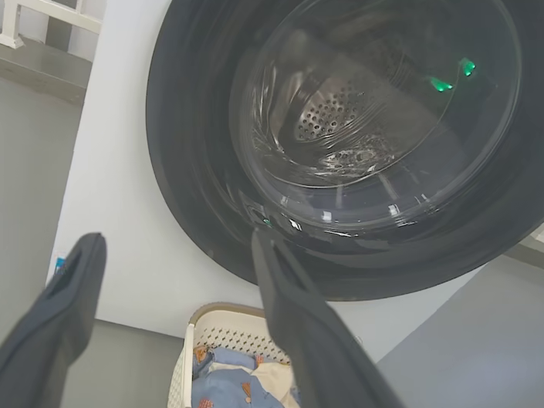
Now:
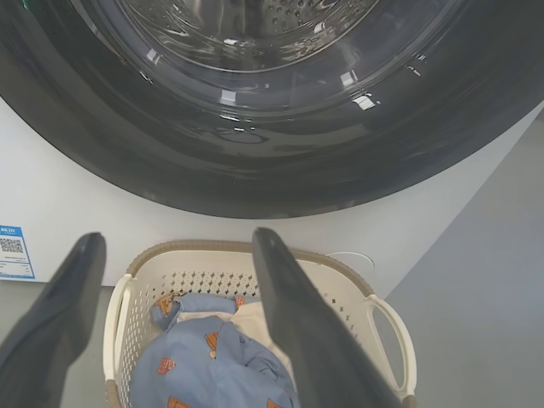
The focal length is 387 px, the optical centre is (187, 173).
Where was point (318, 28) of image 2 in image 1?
[368, 169]
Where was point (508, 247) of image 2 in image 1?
[451, 347]
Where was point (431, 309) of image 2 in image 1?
[394, 390]
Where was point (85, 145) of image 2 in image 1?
[199, 219]
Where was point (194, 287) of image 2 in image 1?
[224, 342]
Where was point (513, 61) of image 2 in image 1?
[492, 221]
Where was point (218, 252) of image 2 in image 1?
[251, 316]
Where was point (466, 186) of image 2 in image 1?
[442, 294]
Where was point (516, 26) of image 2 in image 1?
[497, 201]
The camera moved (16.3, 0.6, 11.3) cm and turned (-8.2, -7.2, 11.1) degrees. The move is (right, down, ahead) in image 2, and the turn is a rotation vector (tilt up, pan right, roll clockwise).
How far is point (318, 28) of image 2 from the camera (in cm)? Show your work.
Same point in image 1: (368, 169)
Lens distortion: small
Corrected for the turn = (368, 169) rotated by (8.2, 7.2, -11.1) degrees = (425, 68)
Disparity in x = 425 − 318 = 107 px
Pixels from centre = 425 − 187 = 238 px
Depth = (focal length × move right − pixels from centre × move ahead) / disparity = (387 × 16.3 − 238 × 11.3) / 107 = (6308.1 − 2689.4) / 107 = 3618.7 / 107 = 33.8 cm
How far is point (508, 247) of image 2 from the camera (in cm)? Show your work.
Same point in image 1: (451, 347)
Lens distortion: too large to triangulate
Depth ≈ 70.3 cm
